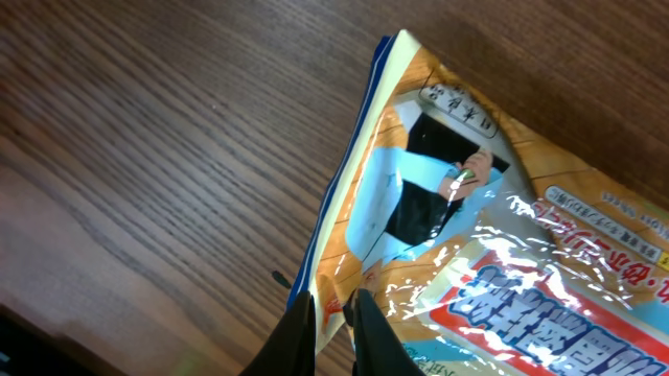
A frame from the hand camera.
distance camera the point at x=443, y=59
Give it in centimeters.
13.6

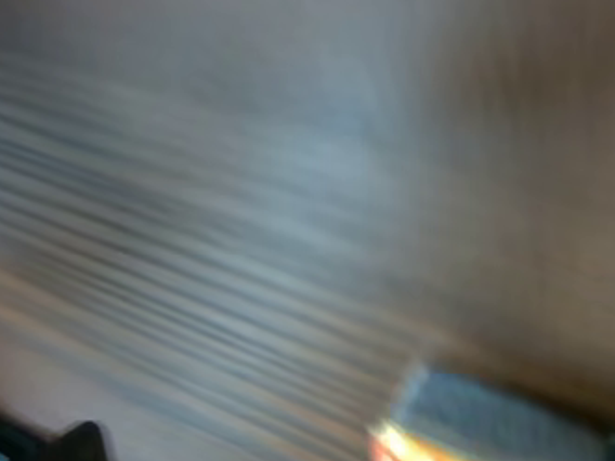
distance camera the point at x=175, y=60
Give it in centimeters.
12.8

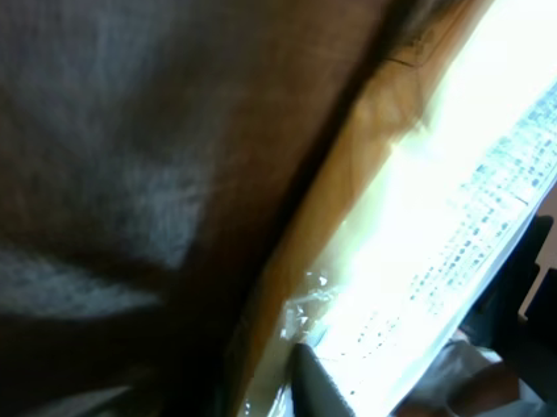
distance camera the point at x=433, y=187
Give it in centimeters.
8.7

